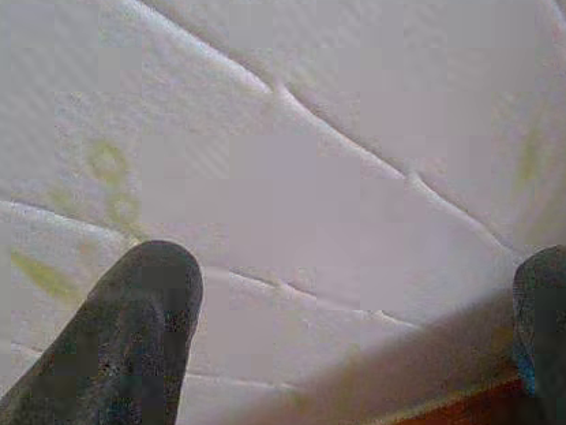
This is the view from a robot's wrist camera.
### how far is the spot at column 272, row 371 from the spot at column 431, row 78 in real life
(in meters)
~0.265 meters

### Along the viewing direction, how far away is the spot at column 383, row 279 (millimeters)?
~375 millimeters

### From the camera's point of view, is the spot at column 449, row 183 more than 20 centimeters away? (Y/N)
Y

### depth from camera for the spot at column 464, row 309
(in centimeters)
~46.0 centimeters

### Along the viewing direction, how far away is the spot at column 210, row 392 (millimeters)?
~421 millimeters

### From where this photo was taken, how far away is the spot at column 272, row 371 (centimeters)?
~42.6 centimeters

